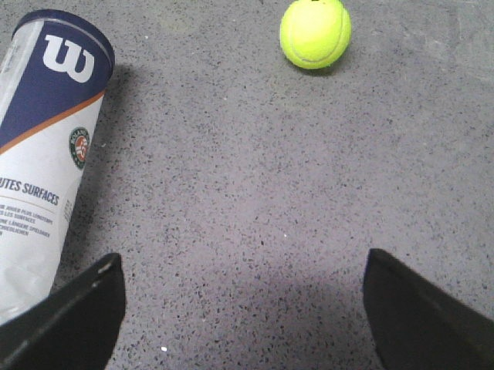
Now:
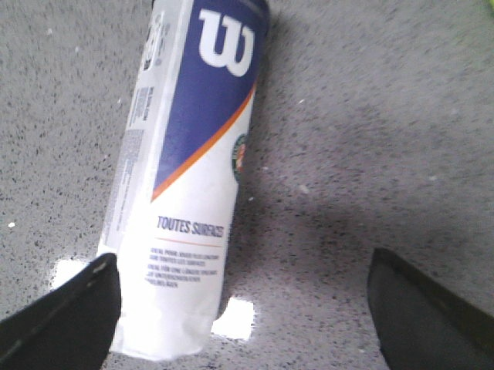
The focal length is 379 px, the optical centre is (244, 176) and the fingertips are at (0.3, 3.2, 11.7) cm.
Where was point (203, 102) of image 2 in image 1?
[43, 94]
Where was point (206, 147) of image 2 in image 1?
[42, 126]
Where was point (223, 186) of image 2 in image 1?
[59, 161]
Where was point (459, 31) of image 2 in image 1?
[266, 74]
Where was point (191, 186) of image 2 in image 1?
[25, 154]
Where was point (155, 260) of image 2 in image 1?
out of view
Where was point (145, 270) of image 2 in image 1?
out of view
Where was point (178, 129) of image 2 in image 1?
[17, 111]
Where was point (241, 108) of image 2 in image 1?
[81, 105]
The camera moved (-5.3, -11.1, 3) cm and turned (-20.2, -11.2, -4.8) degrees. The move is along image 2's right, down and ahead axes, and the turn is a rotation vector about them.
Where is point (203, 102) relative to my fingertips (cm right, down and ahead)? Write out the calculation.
Match in image 1: (43, 94)
Lens distortion: small
Without the rotation = (43, 94) rotated by (20.2, 11.2, 4.8) degrees = (121, -66)
Parallax in y = -66 - 102 = -168 px
Pixels from centre = -66 - 176 = -242 px
Depth = (focal length * move down - pixels from centre * move ahead) / parallax = (379 * (-11.1) - (-242) * 3) / (-168) = (-4206.9 - (-726)) / (-168) = -3480.9 / (-168) = 20.7 cm
Right of the camera = (x - centre x) * depth / focal length = (203 - 244) * 20.7 / 379 = -2.2 cm
Down from the camera = (y - centre y) * depth / focal length = (102 - 176) * 20.7 / 379 = -4.0 cm
From the fingertips = (right, down, depth) - fingertips = (-2.2, -4.0, 20.7) - (0.3, 3.2, 11.7) = (-2.5, -7.2, 9.0) cm
Between the fingers? no
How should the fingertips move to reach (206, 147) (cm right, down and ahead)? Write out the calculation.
Match in image 1: (42, 126)
Lens distortion: small
Without the rotation = (42, 126) rotated by (20.2, 11.2, 4.8) degrees = (122, -28)
Parallax in y = -28 - 147 = -175 px
Pixels from centre = -28 - 176 = -204 px
Depth = (focal length * move down - pixels from centre * move ahead) / parallax = (379 * (-11.1) - (-204) * 3) / (-175) = (-4206.9 - (-612)) / (-175) = -3594.9 / (-175) = 20.5 cm
Right of the camera = (x - centre x) * depth / focal length = (206 - 244) * 20.5 / 379 = -2.1 cm
Down from the camera = (y - centre y) * depth / focal length = (147 - 176) * 20.5 / 379 = -1.6 cm
From the fingertips = (right, down, depth) - fingertips = (-2.1, -1.6, 20.5) - (0.3, 3.2, 11.7) = (-2.4, -4.8, 8.8) cm
Between the fingers? no
